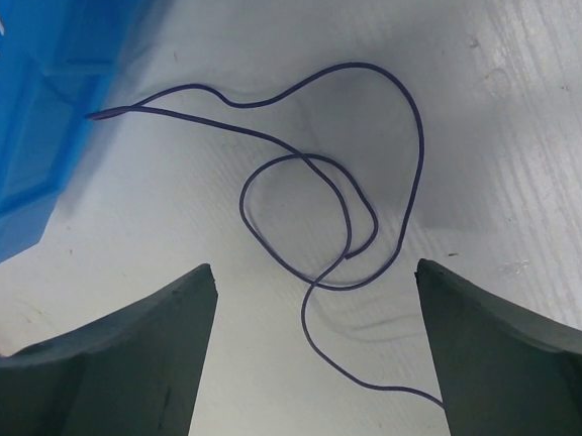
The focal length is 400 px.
Current distance from fingertips to the blue divided bin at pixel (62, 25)? [mm] Leave out the unit.
112
